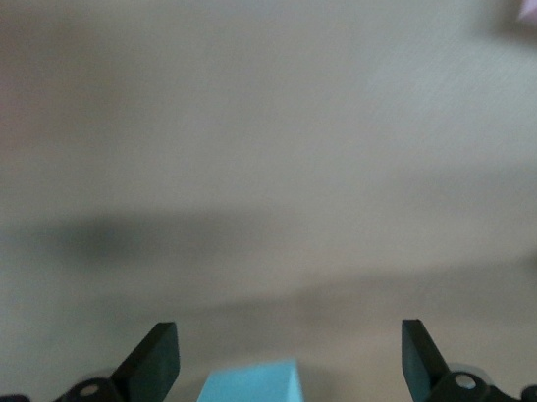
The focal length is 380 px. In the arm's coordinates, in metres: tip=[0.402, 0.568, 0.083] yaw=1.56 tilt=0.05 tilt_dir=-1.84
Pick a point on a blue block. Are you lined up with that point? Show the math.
Blue block: pixel (250, 394)
Going straight down, the gripper lands at: (304, 263)
Gap right in the picture ≈ -0.031 m
Gap up in the picture ≈ -0.069 m
Picture right, in the arm's axes = (cos(yaw), sin(yaw)) = (cos(1.56), sin(1.56)) = (0.011, 1.000)
Picture up, in the arm's axes = (-sin(yaw), cos(yaw)) = (-1.000, 0.011)
Move = gap right × picture right + gap up × picture up = -0.031 × (0.011, 1.000) + (-0.069) × (-1.000, 0.011) = (0.069, -0.032) m
Goal = tip + move = (0.402, 0.568) + (0.069, -0.032) = (0.471, 0.536) m
Distance to move = √(0.069² + (-0.032)²) = 0.076 m
Lined up (within 0.02 m)? 0.076 ≥ 0.02, so no
